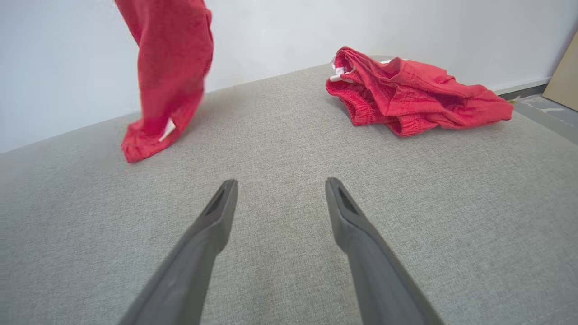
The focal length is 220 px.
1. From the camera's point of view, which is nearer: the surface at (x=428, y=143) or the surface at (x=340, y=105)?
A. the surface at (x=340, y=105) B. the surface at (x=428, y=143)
B.
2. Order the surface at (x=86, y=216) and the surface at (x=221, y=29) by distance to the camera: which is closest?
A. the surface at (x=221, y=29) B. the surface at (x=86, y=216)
B.
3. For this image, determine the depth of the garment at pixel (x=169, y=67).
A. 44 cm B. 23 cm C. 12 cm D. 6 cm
B.
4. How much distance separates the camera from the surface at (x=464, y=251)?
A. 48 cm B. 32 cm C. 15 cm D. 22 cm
C.
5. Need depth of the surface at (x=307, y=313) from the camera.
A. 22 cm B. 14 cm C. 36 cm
B.
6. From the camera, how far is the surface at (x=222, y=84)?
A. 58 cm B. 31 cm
A.
